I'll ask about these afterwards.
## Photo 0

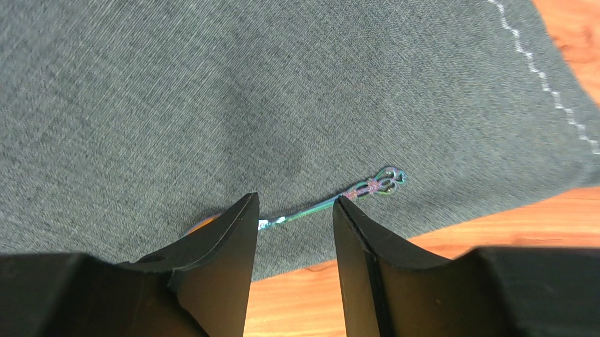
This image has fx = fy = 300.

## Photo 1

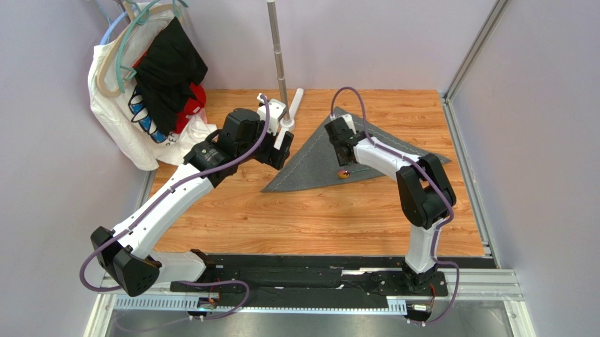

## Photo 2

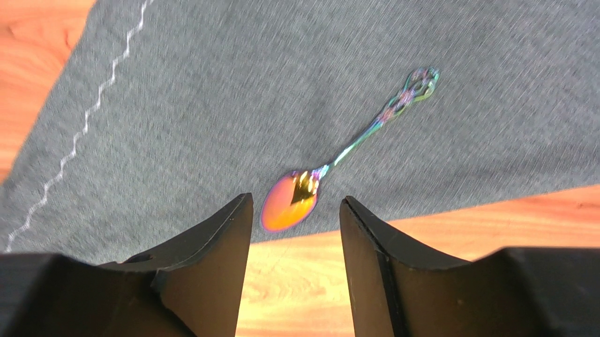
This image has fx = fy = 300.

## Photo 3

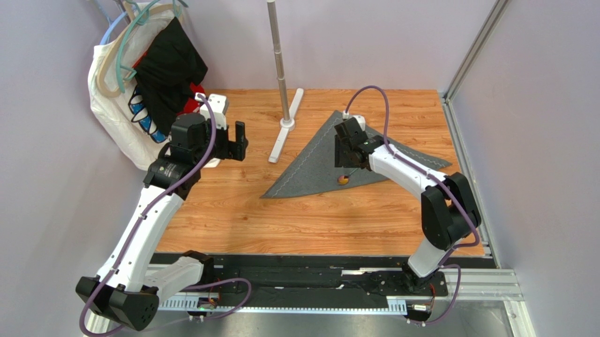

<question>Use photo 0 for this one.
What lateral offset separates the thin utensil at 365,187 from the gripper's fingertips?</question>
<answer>1.9 in right</answer>
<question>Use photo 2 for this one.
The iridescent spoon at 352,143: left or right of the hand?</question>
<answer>Right</answer>
